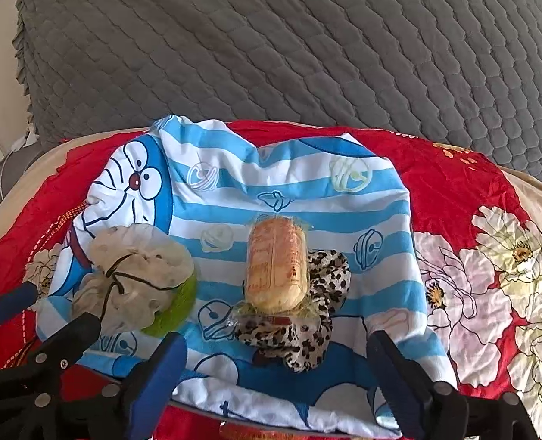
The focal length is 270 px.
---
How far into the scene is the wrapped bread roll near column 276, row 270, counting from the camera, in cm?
16.6
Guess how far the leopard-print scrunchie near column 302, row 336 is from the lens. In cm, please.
15.9
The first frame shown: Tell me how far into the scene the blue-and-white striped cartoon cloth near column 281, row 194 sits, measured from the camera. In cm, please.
25.0
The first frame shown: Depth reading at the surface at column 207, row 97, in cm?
46.6
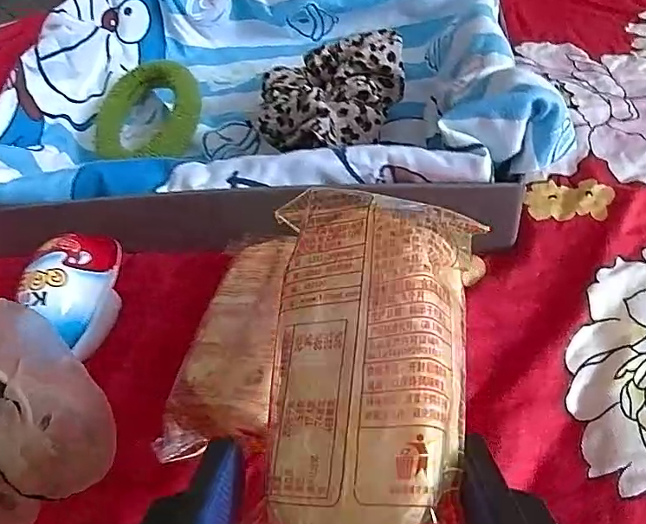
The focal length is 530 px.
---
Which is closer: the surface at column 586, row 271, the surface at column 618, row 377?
surface at column 618, row 377
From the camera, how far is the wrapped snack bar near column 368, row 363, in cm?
10.4
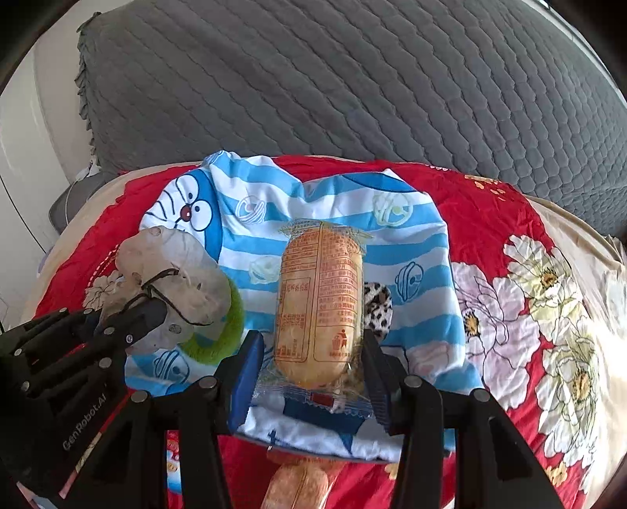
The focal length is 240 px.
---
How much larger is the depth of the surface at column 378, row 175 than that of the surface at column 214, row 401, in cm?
13.2
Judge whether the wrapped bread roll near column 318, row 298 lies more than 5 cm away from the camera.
Yes.
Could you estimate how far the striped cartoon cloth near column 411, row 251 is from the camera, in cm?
21.8
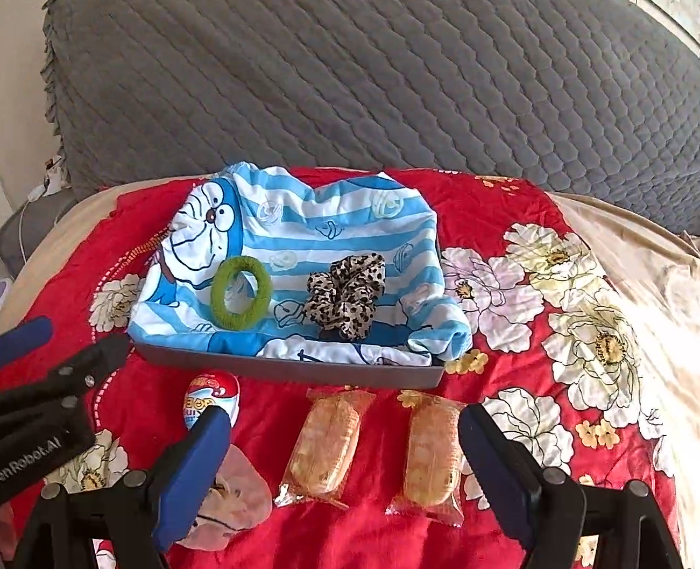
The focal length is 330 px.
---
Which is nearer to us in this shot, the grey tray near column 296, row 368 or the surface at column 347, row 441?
surface at column 347, row 441
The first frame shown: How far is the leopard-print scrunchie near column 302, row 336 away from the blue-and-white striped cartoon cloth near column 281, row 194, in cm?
13.5
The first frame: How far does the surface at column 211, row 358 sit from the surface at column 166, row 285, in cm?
6.4
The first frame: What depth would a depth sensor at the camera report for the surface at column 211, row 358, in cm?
17.4
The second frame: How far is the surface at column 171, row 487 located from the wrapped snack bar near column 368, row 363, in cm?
10.1
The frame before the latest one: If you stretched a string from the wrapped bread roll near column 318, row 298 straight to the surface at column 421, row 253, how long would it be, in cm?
14.3
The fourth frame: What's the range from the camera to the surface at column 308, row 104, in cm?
55.6
